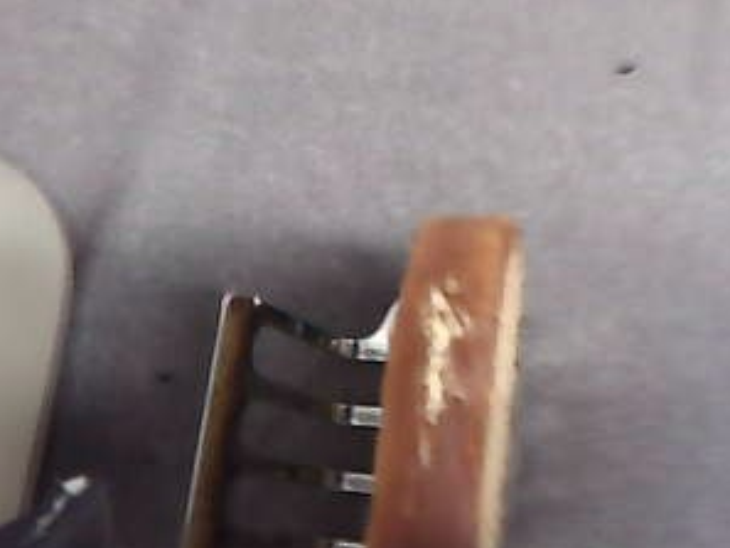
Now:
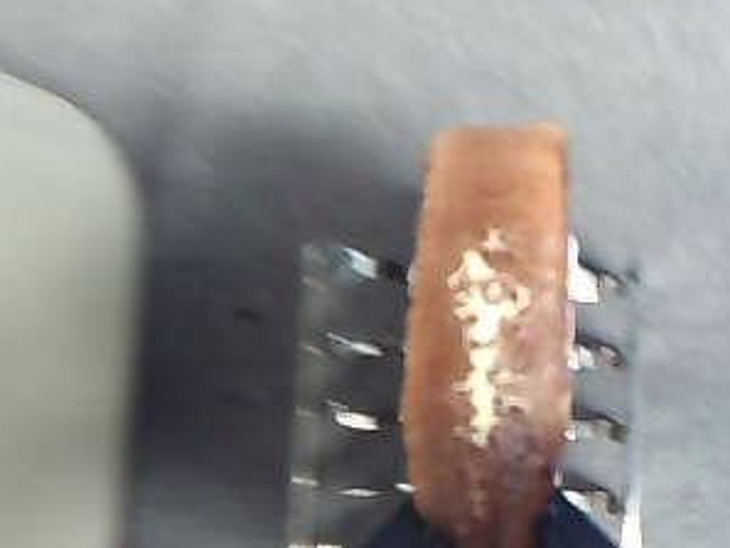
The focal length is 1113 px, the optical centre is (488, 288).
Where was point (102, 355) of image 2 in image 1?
[21, 397]
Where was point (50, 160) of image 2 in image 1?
out of view
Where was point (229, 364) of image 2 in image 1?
[145, 426]
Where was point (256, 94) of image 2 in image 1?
[198, 177]
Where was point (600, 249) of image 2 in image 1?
hidden
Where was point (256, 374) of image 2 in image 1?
[171, 436]
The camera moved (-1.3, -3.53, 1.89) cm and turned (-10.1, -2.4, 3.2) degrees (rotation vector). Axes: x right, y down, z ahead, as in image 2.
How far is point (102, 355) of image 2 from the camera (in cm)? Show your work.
Match in image 1: (21, 397)
Lens distortion: small
Corrected for the turn = (21, 397) rotated by (10.1, 2.4, -3.2) degrees = (78, 224)
Disparity in y = 224 - 355 = -131 px
Pixels from centre = 224 - 288 = -64 px
Depth = (focal length × move down - pixels from centre × move ahead) / disparity = (1113 × (-3.53) - (-64) × 1.89) / (-131) = (-3928.89 - (-120.96)) / (-131) = -3807.93 / (-131) = 29.1 cm
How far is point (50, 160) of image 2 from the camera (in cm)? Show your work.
Match in image 1: out of view, so can't triangulate
Depth by eye ≈ 27.0 cm
